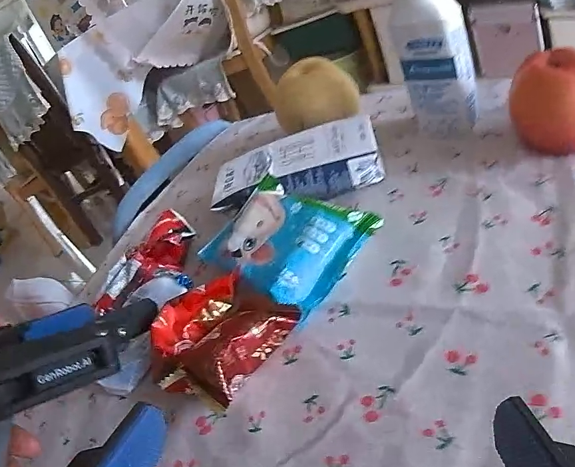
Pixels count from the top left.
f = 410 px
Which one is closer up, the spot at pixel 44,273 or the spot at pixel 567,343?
It's the spot at pixel 567,343.
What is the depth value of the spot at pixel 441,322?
Looks like 0.177 m.
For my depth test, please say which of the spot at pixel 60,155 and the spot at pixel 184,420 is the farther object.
The spot at pixel 60,155 is more distant.
